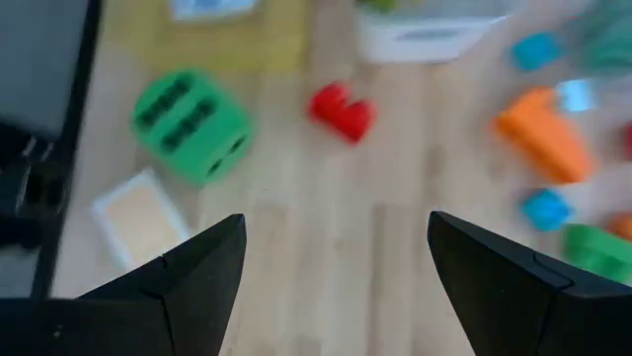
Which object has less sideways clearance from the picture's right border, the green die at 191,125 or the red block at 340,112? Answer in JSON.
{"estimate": "the red block"}
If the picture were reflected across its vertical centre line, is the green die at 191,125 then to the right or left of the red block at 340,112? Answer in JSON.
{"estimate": "right"}
